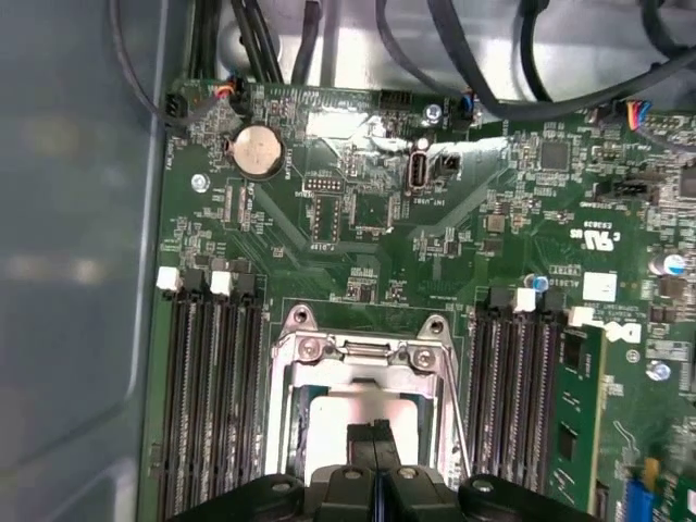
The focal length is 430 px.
Tell me how much more distant the green motherboard @ (359, 218) is than the point at (100, 85). In centimetres, please. Answer: 4.1
Let me check the distance from the point at (358, 486) to the green motherboard @ (359, 218). In centimetres, please. Answer: 10.6
Estimate the distance from the camera to the point at (493, 36). In centimetres, please. Answer: 19.2
Going by depth from the camera, is the point at (335, 326) the nearer one relative to the point at (358, 486)? Answer: No
Does the camera see the point at (612, 321) from a shorter distance than the point at (377, 475)? Answer: No
